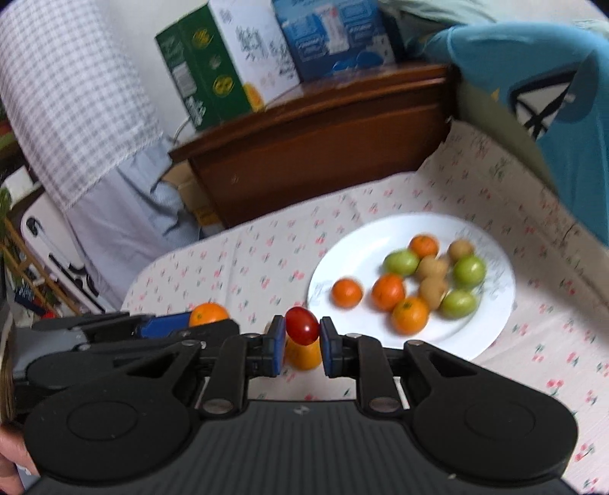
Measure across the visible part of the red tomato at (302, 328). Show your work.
Physical size ≈ 2.0 cm
Edges: (300, 306), (304, 345)
Size in pixels = √((304 - 300)² + (345 - 306)²) = 39 px
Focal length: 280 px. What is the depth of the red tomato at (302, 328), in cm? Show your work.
Distance from the camera = focal length · physical size / size in pixels = 280 · 2.0 / 39 = 14.4 cm
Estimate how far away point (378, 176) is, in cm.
44.3
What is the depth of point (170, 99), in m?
0.730
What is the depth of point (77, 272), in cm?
70.4
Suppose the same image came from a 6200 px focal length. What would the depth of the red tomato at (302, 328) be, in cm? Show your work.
Distance from the camera = focal length · physical size / size in pixels = 6200 · 2.0 / 39 = 317.9 cm
